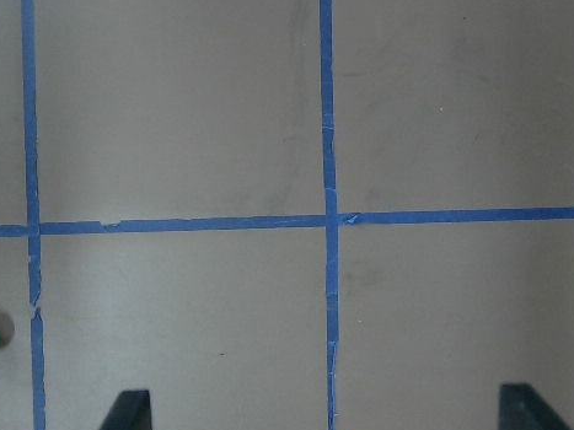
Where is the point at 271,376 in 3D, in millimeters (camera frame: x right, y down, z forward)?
(-13, 133, 476)

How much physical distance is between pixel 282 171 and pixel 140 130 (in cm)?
11.9

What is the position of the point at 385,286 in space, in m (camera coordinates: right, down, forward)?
(0.081, 0.059, 0.475)

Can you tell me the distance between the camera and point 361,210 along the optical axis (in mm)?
470

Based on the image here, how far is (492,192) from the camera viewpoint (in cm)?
47.3

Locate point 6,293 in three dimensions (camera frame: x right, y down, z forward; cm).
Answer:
(-22.7, 6.3, 46.2)

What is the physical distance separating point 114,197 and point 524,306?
0.349 meters

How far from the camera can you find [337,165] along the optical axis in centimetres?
46.7

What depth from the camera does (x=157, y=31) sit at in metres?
0.453

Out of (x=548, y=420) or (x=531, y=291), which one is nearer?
(x=548, y=420)

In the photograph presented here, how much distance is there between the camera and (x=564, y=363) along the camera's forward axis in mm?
485

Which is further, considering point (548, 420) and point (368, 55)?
point (368, 55)

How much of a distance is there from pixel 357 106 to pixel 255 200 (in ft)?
0.373

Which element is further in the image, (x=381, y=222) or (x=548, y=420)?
(x=381, y=222)

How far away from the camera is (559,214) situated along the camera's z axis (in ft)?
1.564

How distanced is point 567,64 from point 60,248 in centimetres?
44.1

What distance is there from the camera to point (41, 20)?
44.8 centimetres

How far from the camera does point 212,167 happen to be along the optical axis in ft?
1.517

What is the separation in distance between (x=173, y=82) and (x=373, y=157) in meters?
0.173

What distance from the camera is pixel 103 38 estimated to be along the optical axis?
45.2 centimetres

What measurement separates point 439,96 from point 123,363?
1.111ft
